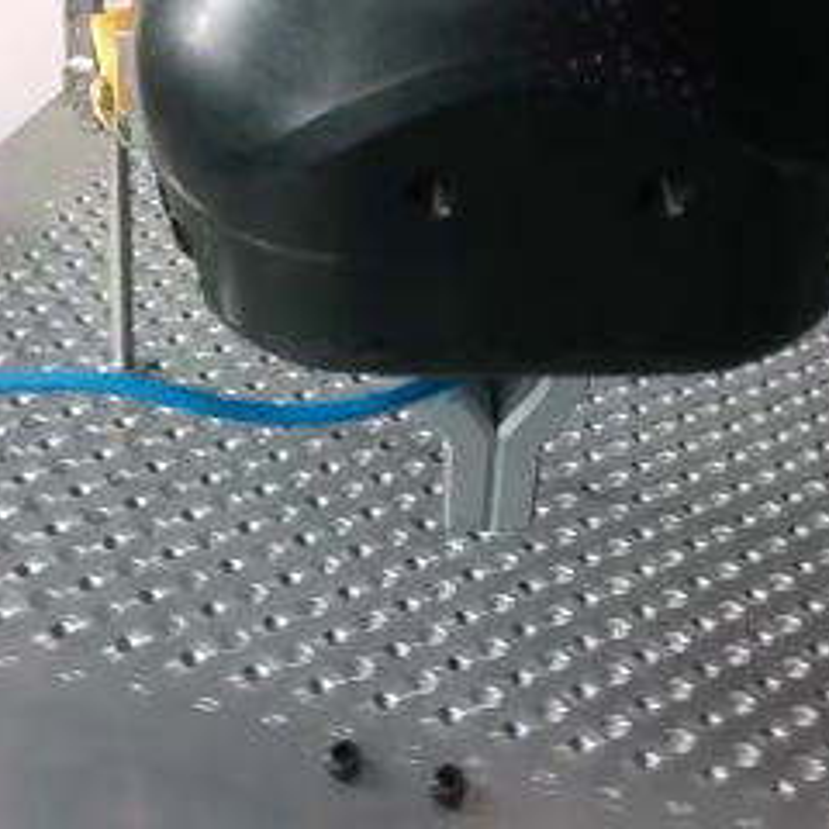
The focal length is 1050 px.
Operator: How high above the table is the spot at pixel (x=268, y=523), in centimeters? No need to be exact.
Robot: 0 cm
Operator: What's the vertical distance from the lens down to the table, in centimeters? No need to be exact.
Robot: 26 cm
